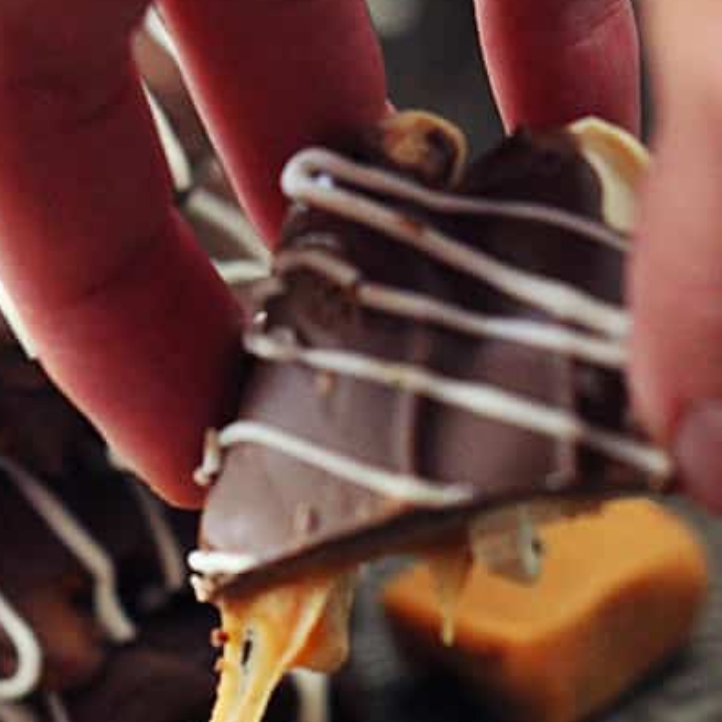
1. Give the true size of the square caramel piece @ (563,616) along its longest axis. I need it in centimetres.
~2.9 cm.
